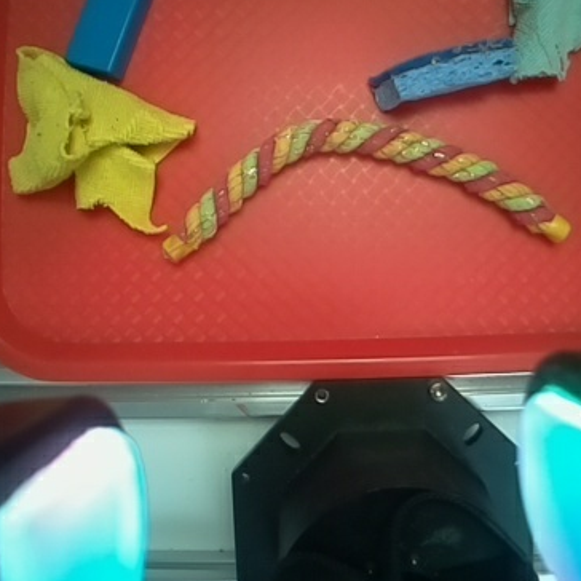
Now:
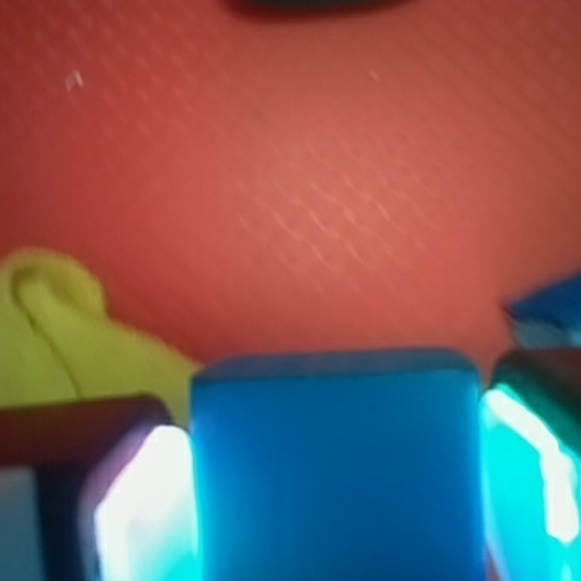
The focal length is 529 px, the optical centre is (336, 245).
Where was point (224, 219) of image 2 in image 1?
[201, 28]
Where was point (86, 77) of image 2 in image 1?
out of view
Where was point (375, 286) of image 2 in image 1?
[289, 69]
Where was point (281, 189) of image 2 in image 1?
[235, 12]
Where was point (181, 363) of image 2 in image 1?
[170, 105]
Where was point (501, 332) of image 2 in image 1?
[367, 101]
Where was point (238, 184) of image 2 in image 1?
[210, 9]
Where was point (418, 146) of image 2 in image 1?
out of view
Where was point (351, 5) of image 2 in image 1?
out of view
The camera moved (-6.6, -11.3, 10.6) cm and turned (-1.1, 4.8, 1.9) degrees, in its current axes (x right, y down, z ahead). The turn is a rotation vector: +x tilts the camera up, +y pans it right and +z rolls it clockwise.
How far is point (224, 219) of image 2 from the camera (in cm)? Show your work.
Match in image 1: (201, 28)
Lens distortion: small
Corrected for the turn = (201, 28) rotated by (1.1, -4.8, -1.9) degrees = (144, 16)
Shift in y = 16 - 219 = -203 px
Pixels from centre = 16 - 245 = -229 px
Depth = (focal length × move down - pixels from centre × move ahead) / shift = (529 × (-11.3) - (-229) × 10.6) / (-203) = (-5977.7 - (-2427.4)) / (-203) = -3550.3 / (-203) = 17.5 cm
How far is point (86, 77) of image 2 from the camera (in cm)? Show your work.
Match in image 1: out of view, so can't triangulate
Depth ≈ 16.7 cm
